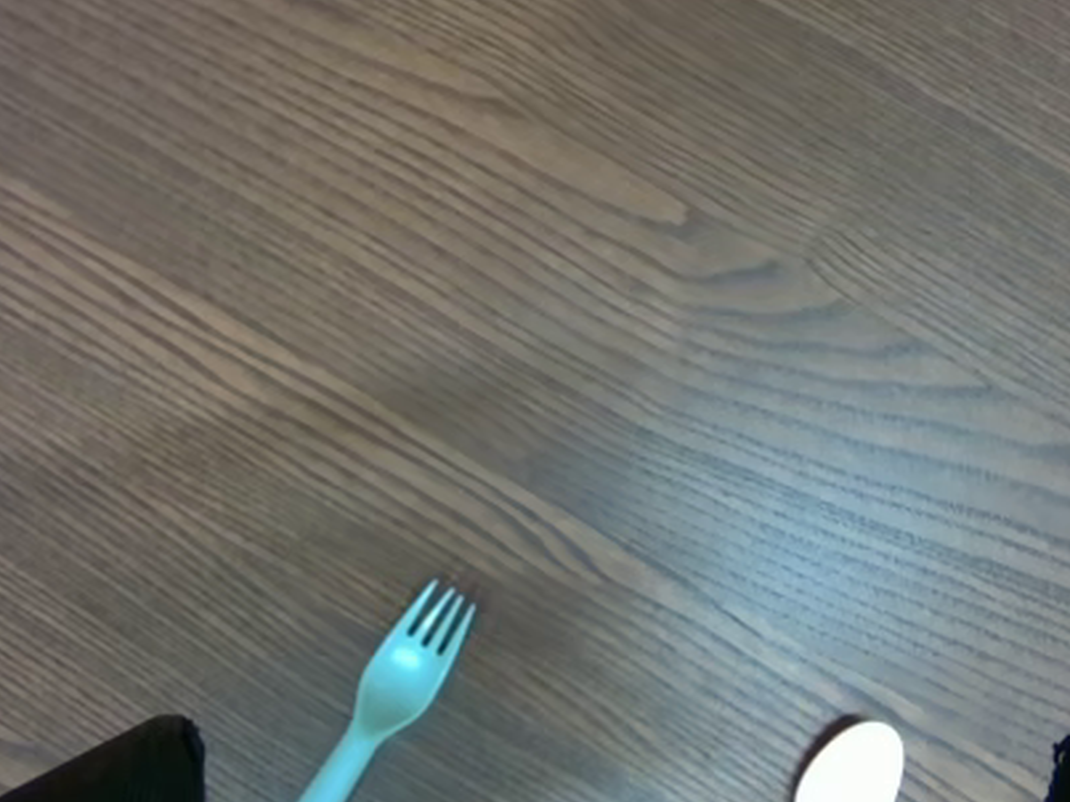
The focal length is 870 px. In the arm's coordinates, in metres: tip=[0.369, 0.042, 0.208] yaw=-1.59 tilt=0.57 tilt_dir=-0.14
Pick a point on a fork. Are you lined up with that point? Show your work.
Fork: pixel (412, 657)
Where the gripper would land: (582, 617)
Gap right in the picture ≈ -0.059 m
Gap up in the picture ≈ -0.013 m
Picture right, in the arm's axes = (cos(yaw), sin(yaw)) = (cos(-1.59), sin(-1.59)) = (-0.019, -1.000)
Picture up, in the arm's axes = (-sin(yaw), cos(yaw)) = (1.000, -0.019)
Move = gap right × picture right + gap up × picture up = -0.059 × (-0.019, -1.000) + (-0.013) × (1.000, -0.019) = (-0.012, 0.059) m
Goal = tip + move = (0.369, 0.042) + (-0.012, 0.059) = (0.357, 0.101) m
Distance to move = √((-0.012)² + 0.059²) = 0.060 m
Lined up (within 0.02 m)? 0.060 ≥ 0.02, so no
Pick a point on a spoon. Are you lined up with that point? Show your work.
Spoon: pixel (850, 782)
Where the gripper would land: (582, 617)
Gap right in the picture ≈ 0.096 m
Gap up in the picture ≈ -0.057 m
Picture right, in the arm's axes = (cos(yaw), sin(yaw)) = (cos(-1.59), sin(-1.59)) = (-0.019, -1.000)
Picture up, in the arm's axes = (-sin(yaw), cos(yaw)) = (1.000, -0.019)
Move = gap right × picture right + gap up × picture up = 0.096 × (-0.019, -1.000) + (-0.057) × (1.000, -0.019) = (-0.059, -0.095) m
Goal = tip + move = (0.369, 0.042) + (-0.059, -0.095) = (0.310, -0.053) m
Distance to move = √((-0.059)² + (-0.095)²) = 0.112 m
Lined up (within 0.02 m)? 0.112 ≥ 0.02, so no
